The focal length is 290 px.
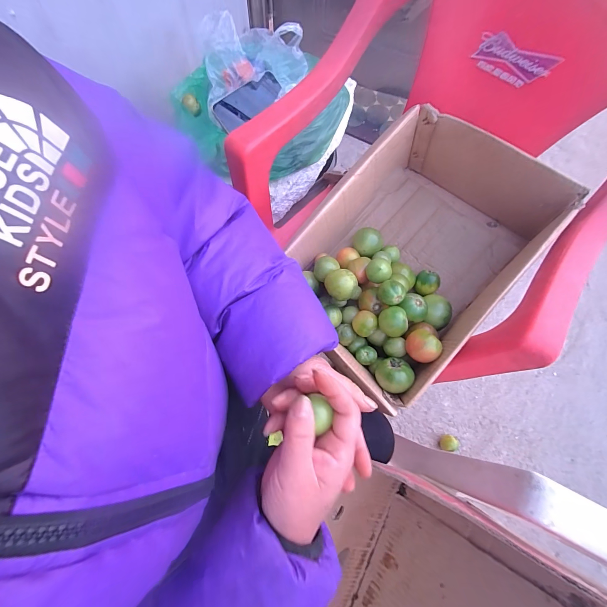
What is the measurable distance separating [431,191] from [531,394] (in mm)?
832

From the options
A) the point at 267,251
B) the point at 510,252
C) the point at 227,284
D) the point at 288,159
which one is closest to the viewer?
the point at 227,284

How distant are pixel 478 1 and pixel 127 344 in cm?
67.4

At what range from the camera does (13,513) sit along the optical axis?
114 mm

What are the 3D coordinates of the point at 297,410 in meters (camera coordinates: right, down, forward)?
(-0.005, 0.082, 0.226)

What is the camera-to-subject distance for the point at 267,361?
0.264 metres

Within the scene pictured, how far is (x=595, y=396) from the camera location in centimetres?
100.2

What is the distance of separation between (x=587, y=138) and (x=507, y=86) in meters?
1.513

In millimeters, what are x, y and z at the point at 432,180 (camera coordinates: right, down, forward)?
(269, -257, 613)

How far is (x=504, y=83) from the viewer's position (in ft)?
1.649

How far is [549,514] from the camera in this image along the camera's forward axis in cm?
31.2

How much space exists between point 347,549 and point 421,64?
831 mm

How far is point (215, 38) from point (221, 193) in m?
0.520

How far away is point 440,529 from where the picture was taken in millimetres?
451

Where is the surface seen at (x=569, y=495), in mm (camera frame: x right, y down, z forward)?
(291, 210, 322)

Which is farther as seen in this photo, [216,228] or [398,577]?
[398,577]

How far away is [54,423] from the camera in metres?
0.125

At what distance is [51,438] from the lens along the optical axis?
123 mm

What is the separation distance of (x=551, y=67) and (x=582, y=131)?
149.6 cm

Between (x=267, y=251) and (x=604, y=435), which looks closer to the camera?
(x=267, y=251)

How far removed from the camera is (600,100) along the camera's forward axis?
1.460ft

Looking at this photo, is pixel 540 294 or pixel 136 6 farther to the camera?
pixel 136 6

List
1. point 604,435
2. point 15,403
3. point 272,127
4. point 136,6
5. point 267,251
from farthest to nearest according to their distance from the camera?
point 604,435, point 136,6, point 272,127, point 267,251, point 15,403
